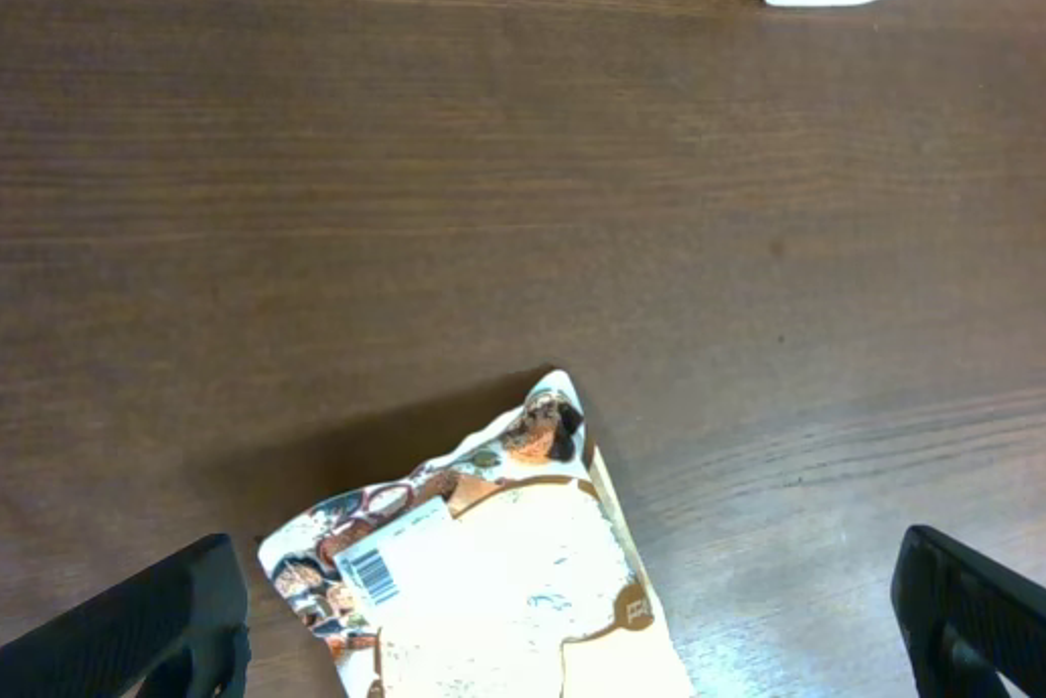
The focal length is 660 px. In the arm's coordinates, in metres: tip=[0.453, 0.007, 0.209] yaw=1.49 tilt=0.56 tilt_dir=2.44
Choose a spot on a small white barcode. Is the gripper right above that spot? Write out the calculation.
Small white barcode: at (371, 567)
Spot straight below the gripper: (408, 401)
Error right in the image ≈ -0.018 m
Error up in the image ≈ -0.065 m
Image right, in the arm's axes = (cos(yaw), sin(yaw)) = (cos(1.49), sin(1.49)) = (0.081, 0.997)
Image up, in the arm's axes = (-sin(yaw), cos(yaw)) = (-0.997, 0.081)
Move = error right * image right + error up * image up = -0.018 * (0.081, 0.997) + (-0.065) * (-0.997, 0.081) = (0.063, -0.023) m
Target = tip + move = (0.453, 0.007) + (0.063, -0.023) = (0.516, -0.016) m
Length of the move = sqrt(0.063^2 + (-0.023)^2) = 0.067 m
Lined up (within 0.02 m)? 0.067 >= 0.02, so no
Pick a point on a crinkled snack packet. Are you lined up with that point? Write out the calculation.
Crinkled snack packet: at (461, 575)
Spot straight below the gripper: (408, 401)
Error right in the image ≈ 0.020 m
Error up in the image ≈ -0.075 m
Image right, in the arm's axes = (cos(yaw), sin(yaw)) = (cos(1.49), sin(1.49)) = (0.081, 0.997)
Image up, in the arm's axes = (-sin(yaw), cos(yaw)) = (-0.997, 0.081)
Move = error right * image right + error up * image up = 0.020 * (0.081, 0.997) + (-0.075) * (-0.997, 0.081) = (0.076, 0.014) m
Target = tip + move = (0.453, 0.007) + (0.076, 0.014) = (0.529, 0.021) m
Length of the move = sqrt(0.076^2 + 0.014^2) = 0.077 m
Lined up (within 0.02 m)? 0.077 >= 0.02, so no
